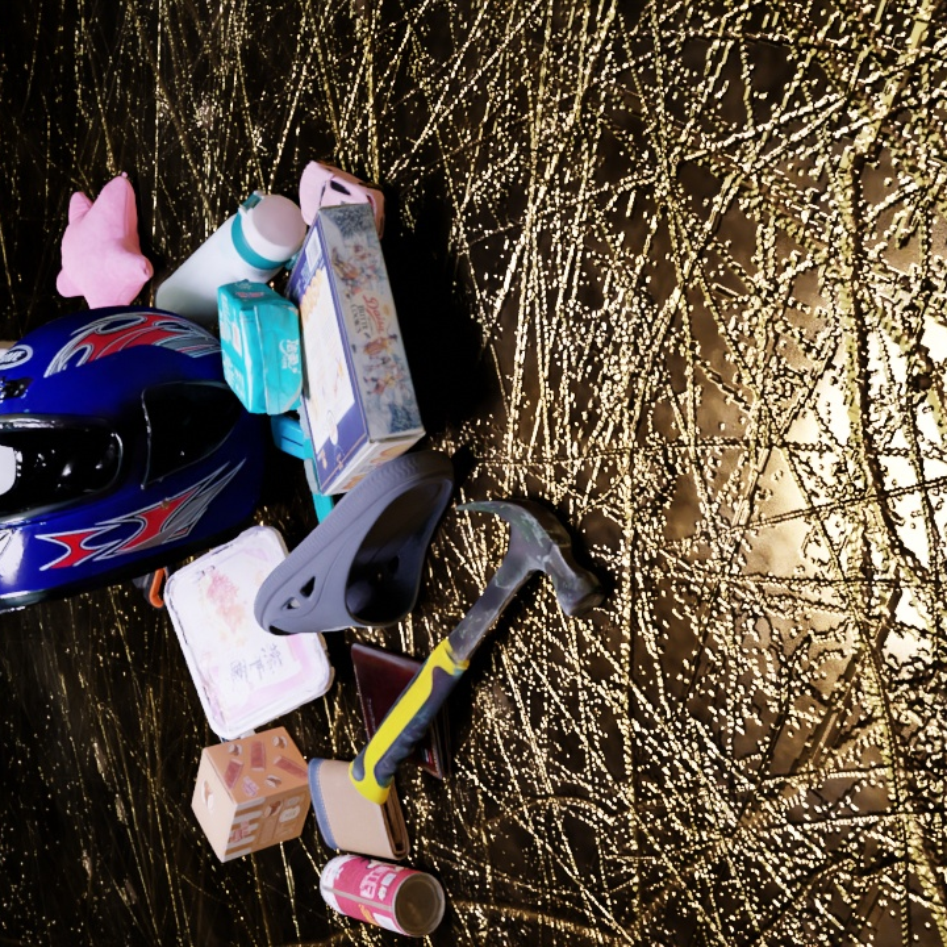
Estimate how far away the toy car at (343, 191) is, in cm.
98.2
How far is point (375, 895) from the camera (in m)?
1.052
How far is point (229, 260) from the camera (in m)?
1.093
